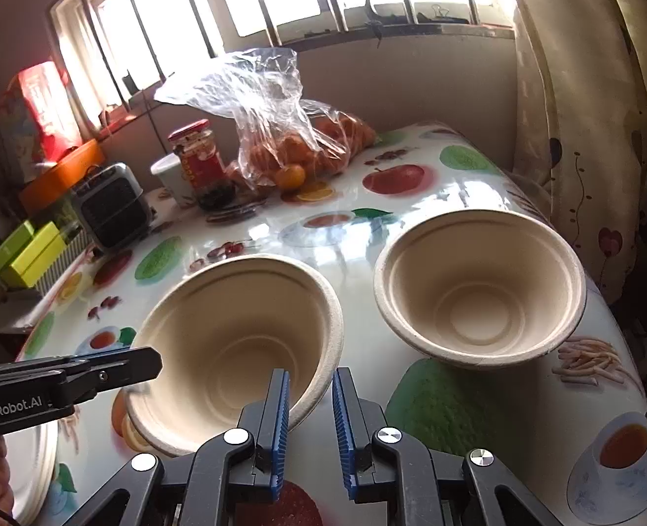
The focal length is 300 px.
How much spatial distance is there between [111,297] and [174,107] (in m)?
0.51

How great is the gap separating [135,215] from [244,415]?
1.564 ft

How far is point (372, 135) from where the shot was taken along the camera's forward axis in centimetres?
48.7

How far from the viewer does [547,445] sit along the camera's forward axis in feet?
0.36

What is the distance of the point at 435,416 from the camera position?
0.15m

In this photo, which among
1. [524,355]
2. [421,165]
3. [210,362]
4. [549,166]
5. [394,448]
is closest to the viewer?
[394,448]

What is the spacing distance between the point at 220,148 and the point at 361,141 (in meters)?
0.36

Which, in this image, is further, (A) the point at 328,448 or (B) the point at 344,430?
(A) the point at 328,448

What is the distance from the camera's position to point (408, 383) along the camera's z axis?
168 millimetres

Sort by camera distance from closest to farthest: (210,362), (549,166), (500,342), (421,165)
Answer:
(500,342), (210,362), (421,165), (549,166)

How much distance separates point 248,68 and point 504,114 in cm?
51.7

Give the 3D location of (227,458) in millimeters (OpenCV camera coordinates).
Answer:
(-24, 49, 63)

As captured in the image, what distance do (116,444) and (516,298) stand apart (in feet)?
1.05

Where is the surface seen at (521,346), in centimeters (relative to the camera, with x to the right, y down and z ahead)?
(12.3, 4.7, 15.3)

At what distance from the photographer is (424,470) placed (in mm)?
59

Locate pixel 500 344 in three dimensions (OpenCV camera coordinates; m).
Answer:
(0.116, 0.049, 0.168)

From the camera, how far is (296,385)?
0.17 meters

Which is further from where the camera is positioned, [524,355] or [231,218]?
[231,218]

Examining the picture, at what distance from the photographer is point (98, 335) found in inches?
10.81

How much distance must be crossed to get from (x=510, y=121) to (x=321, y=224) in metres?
0.53

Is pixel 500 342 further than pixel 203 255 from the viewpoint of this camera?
No

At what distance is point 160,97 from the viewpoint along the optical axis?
1.355 feet

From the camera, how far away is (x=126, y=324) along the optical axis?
27.9cm
